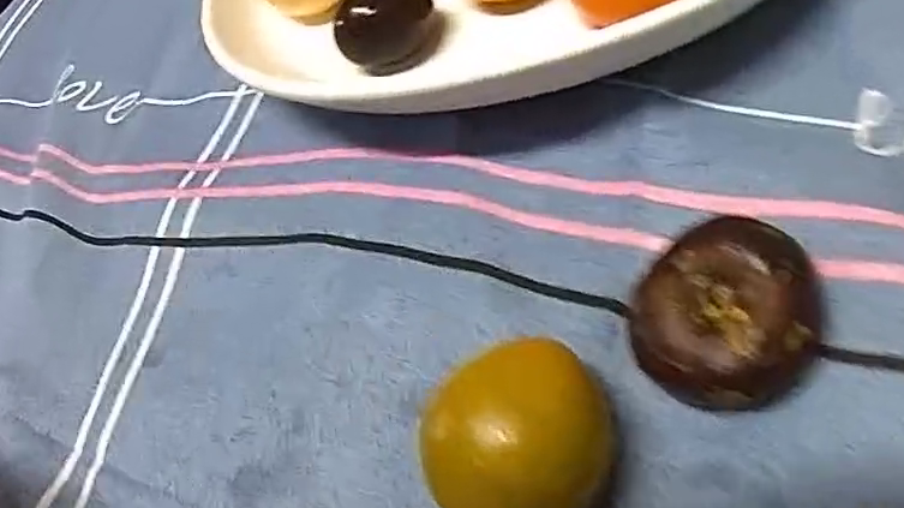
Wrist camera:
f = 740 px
- Quick one: tapping the yellow-green fruit at 516,440 to move it farther from the dark purple fruit at 724,311. right or left side, as seen in the image?
- right
- If a zoomed-in crop is centered on the dark purple fruit at 724,311 and I want it on the yellow-green fruit at 516,440 instead, which way do I slide the crop, right or left?
- left
- Calling sorted(objects, key=lambda o: o.y) on pixel coordinates with y pointing down, which is first, the yellow-green fruit at 516,440 or the dark purple fruit at 724,311?
- the dark purple fruit
